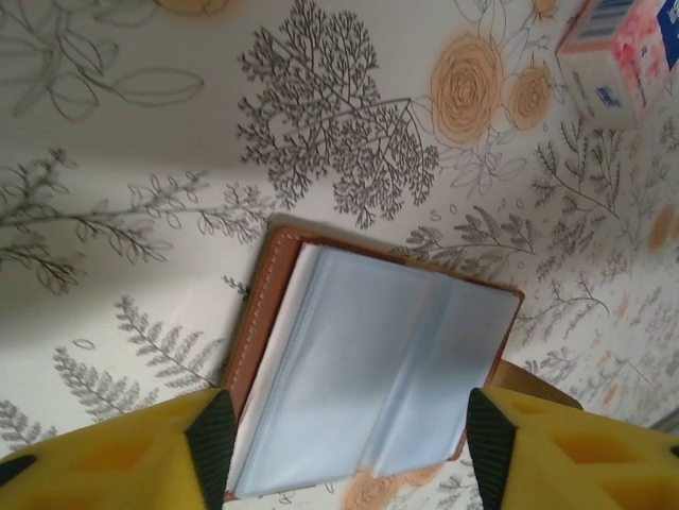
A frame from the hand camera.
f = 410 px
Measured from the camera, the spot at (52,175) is nine centimetres away.
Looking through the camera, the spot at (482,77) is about sixteen centimetres away.
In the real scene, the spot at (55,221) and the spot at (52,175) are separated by one centimetre, point to point.
